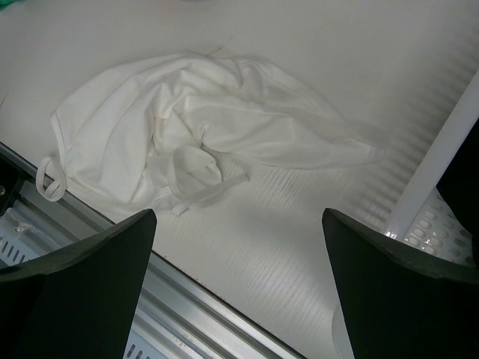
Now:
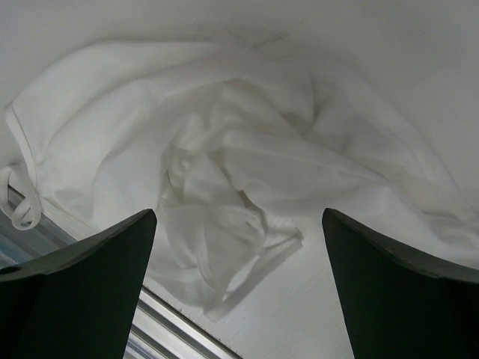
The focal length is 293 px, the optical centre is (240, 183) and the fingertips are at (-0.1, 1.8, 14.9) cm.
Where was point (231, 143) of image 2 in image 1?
[190, 105]
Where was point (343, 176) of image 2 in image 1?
[262, 116]
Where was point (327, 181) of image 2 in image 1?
[253, 121]
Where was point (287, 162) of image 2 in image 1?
[224, 110]
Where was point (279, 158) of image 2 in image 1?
[218, 108]
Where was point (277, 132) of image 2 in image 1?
[218, 96]
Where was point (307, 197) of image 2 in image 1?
[243, 136]
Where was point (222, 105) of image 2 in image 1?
[182, 81]
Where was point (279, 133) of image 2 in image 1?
[219, 97]
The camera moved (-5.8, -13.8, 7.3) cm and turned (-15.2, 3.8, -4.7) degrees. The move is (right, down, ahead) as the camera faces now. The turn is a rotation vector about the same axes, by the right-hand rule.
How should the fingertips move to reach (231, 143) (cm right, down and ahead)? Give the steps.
Same point in image 1: (190, 105)
Lens distortion: small
With the camera's turn undone = (190, 105) rotated by (15.2, -3.8, 4.7) degrees = (173, 6)
Shift in y = 6 - 143 = -137 px
Pixels from centre = 6 - 183 = -177 px
Depth = (focal length * move down - pixels from centre * move ahead) / shift = (293 * (-13.8) - (-177) * 7.3) / (-137) = (-4043.4 - (-1292.1)) / (-137) = -2751.3 / (-137) = 20.1 cm
Right of the camera = (x - centre x) * depth / focal length = (231 - 240) * 20.1 / 293 = -0.6 cm
Down from the camera = (y - centre y) * depth / focal length = (143 - 183) * 20.1 / 293 = -2.7 cm
From the fingertips = (right, down, depth) - fingertips = (-0.6, -2.7, 20.1) - (-0.1, 1.8, 14.9) = (-0.5, -4.5, 5.2) cm
Between the fingers? no
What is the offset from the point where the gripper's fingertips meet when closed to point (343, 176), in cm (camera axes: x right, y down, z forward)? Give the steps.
Same point in image 1: (262, 116)
Lens distortion: small
With the camera's turn undone = (262, 116) rotated by (15.2, -3.8, 4.7) degrees = (253, 29)
Shift in y = 29 - 176 = -147 px
Pixels from centre = 29 - 183 = -154 px
Depth = (focal length * move down - pixels from centre * move ahead) / shift = (293 * (-13.8) - (-154) * 7.3) / (-147) = (-4043.4 - (-1124.2)) / (-147) = -2919.2 / (-147) = 19.9 cm
Right of the camera = (x - centre x) * depth / focal length = (343 - 240) * 19.9 / 293 = 7.0 cm
Down from the camera = (y - centre y) * depth / focal length = (176 - 183) * 19.9 / 293 = -0.5 cm
From the fingertips = (right, down, depth) - fingertips = (7.0, -0.5, 19.9) - (-0.1, 1.8, 14.9) = (7.1, -2.3, 5.0) cm
Between the fingers? no
